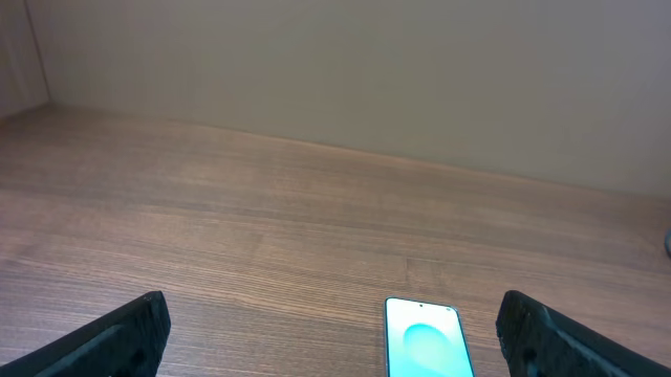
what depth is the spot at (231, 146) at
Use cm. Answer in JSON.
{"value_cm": 56.4}

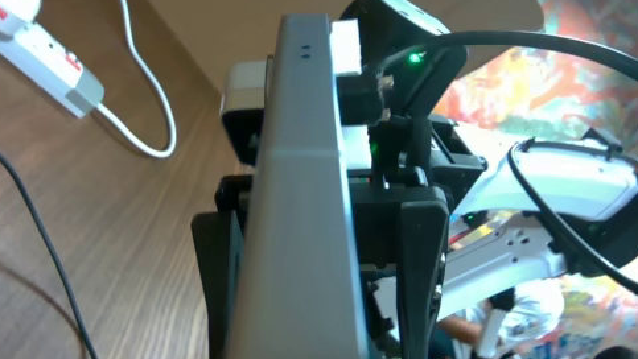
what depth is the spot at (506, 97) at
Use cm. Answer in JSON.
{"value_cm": 250.2}

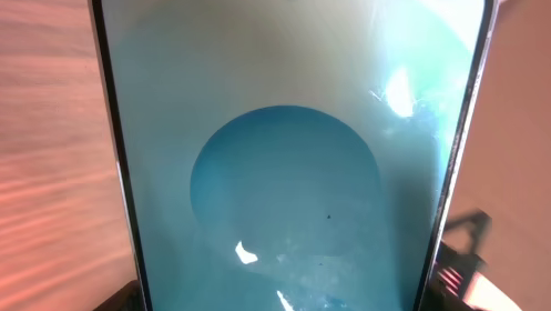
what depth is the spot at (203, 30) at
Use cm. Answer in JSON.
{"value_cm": 6.8}

